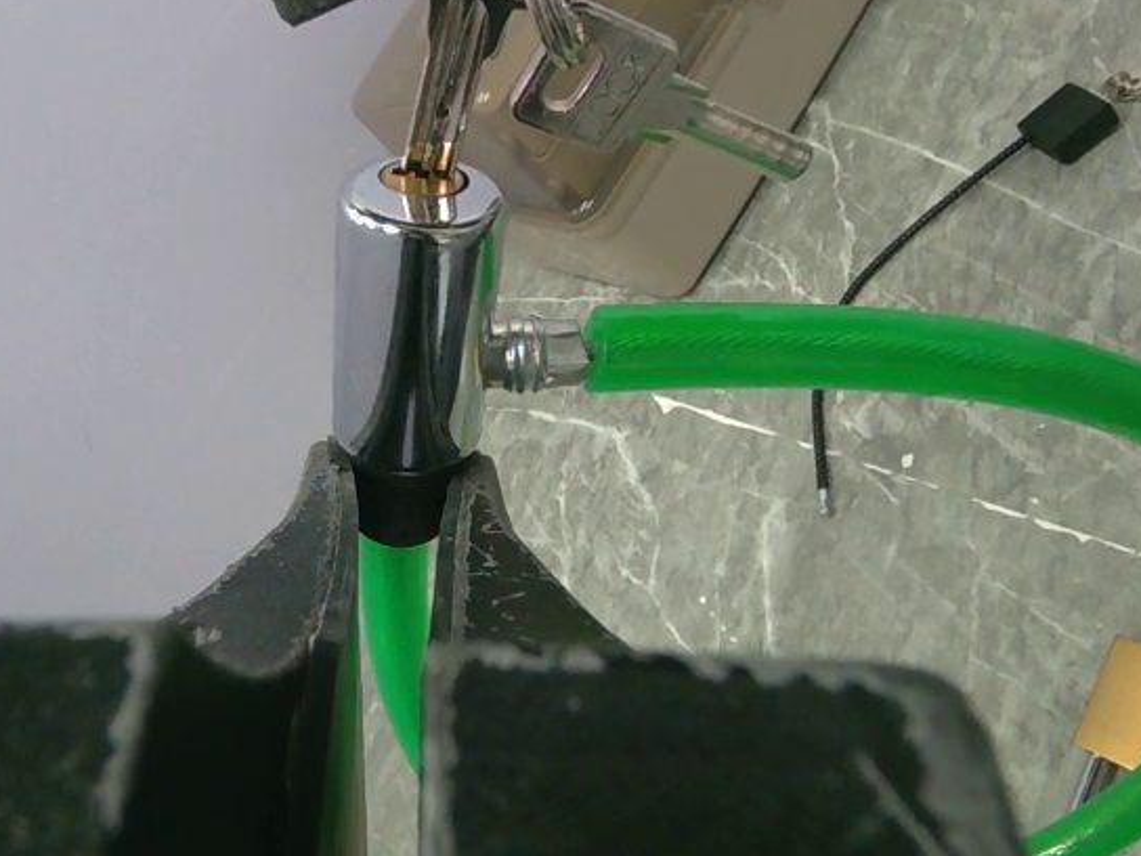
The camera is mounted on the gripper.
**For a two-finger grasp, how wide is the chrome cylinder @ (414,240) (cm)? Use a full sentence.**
The width across the chrome cylinder @ (414,240) works out to 2.0 cm.

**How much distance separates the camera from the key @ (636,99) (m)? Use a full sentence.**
The estimated depth of the key @ (636,99) from the camera is 0.115 m.

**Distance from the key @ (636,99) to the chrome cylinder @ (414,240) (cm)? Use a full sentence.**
Measured point to point, the chrome cylinder @ (414,240) and the key @ (636,99) are 3.4 cm apart.

